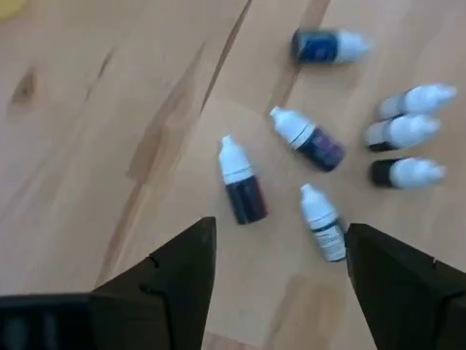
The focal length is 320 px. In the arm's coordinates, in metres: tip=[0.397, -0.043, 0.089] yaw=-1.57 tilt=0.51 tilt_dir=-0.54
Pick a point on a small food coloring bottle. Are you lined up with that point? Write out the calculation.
Small food coloring bottle: at (246, 195)
Where the gripper would land: (243, 223)
Offset right in the picture ≈ 0.000 m
Offset up in the picture ≈ 0.014 m
Picture right, in the arm's axes = (cos(yaw), sin(yaw)) = (cos(-1.57), sin(-1.57)) = (0.001, -1.000)
Picture up, in the arm's axes = (-sin(yaw), cos(yaw)) = (1.000, 0.001)
Move = offset right * picture right + offset up * picture up = 0.000 * (0.001, -1.000) + 0.014 * (1.000, 0.001) = (0.014, 0.000) m
Target = tip + move = (0.397, -0.043) + (0.014, 0.000) = (0.411, -0.043) m
Length of the move = sqrt(0.014^2 + 0.000^2) = 0.014 m
Lined up (within 0.02 m)? 0.014 < 0.02, so yes
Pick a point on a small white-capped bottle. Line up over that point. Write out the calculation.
Small white-capped bottle: at (325, 224)
Where the gripper would land: (243, 223)
Offset right in the picture ≈ 0.047 m
Offset up in the picture ≈ -0.002 m
Picture right, in the arm's axes = (cos(yaw), sin(yaw)) = (cos(-1.57), sin(-1.57)) = (0.001, -1.000)
Picture up, in the arm's axes = (-sin(yaw), cos(yaw)) = (1.000, 0.001)
Move = offset right * picture right + offset up * picture up = 0.047 * (0.001, -1.000) + (-0.002) * (1.000, 0.001) = (-0.002, -0.047) m
Target = tip + move = (0.397, -0.043) + (-0.002, -0.047) = (0.395, -0.090) m
Length of the move = sqrt((-0.002)^2 + (-0.047)^2) = 0.047 m
Lined up before moving (within 0.02 m)? 0.047 >= 0.02, so no
